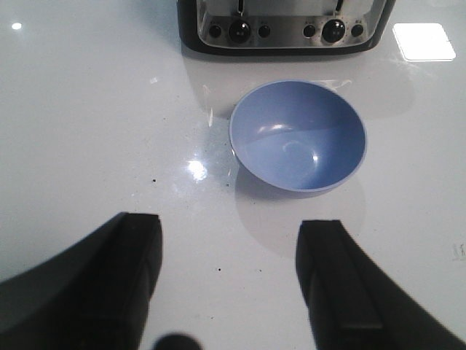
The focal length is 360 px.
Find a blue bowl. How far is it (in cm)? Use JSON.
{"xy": [298, 136], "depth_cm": 40.5}
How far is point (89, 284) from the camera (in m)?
0.085
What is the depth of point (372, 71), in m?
0.471
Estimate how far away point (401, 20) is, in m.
0.524
